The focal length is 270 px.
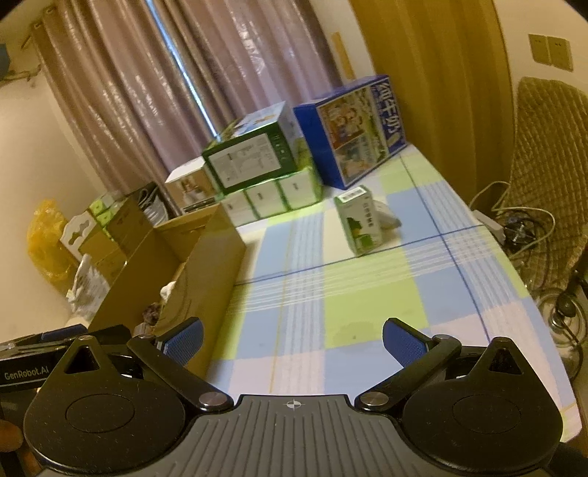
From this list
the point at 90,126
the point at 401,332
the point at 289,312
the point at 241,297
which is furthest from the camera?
the point at 90,126

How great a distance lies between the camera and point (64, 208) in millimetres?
1434

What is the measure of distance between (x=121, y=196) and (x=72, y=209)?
536 mm

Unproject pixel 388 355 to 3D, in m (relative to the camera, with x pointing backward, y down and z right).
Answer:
(-0.327, 0.132, 0.124)

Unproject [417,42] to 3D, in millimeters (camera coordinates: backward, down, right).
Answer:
(-559, -612, 359)

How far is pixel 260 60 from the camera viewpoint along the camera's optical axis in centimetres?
124.1

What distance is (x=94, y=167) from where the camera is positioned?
1634 millimetres

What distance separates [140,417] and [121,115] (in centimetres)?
198.8

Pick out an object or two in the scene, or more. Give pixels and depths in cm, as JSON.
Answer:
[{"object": "open cardboard box", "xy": [210, 264], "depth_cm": 48.5}]

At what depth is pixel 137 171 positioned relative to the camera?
1717 mm

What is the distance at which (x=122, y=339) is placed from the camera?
0.623 ft

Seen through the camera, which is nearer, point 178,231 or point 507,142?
point 178,231

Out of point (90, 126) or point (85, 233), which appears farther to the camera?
point (90, 126)

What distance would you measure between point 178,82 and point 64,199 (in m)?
1.144

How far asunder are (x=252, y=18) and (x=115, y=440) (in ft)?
5.591

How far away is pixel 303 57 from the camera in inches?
49.69

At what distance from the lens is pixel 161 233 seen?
634 millimetres

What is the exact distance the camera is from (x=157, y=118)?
4.772 ft
